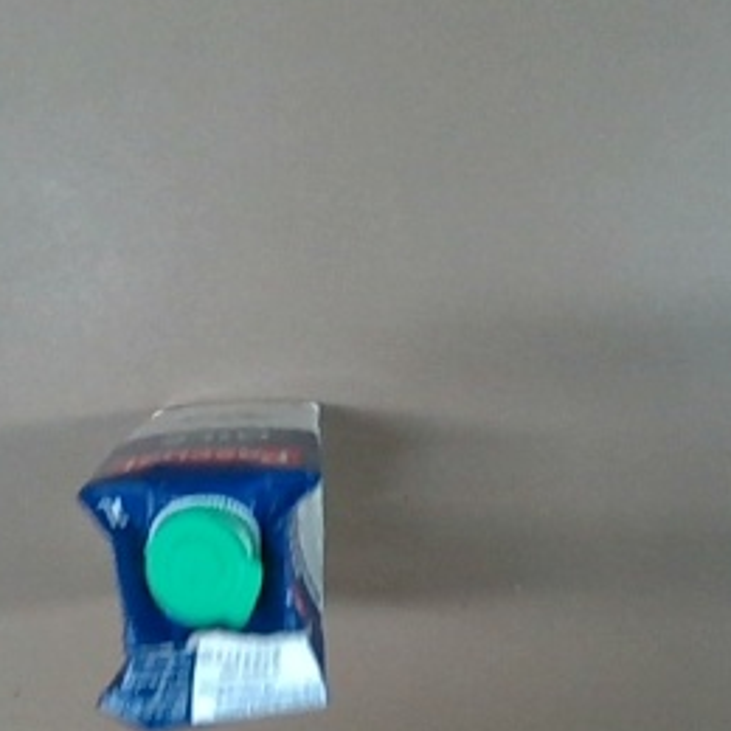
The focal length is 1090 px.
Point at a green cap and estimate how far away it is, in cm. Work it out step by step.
Position in the image: (201, 558)
Edge pixels: (203, 499), (203, 628)
Span in pixels = 628 − 499 = 129 px
Real span ≈ 3.6 cm
Distance = focal length × real span / span in pixels = 1090 × 3.6 / 129 = 30.4 cm
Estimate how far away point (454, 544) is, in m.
0.506
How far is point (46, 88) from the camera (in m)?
0.465
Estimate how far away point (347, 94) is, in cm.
46.4
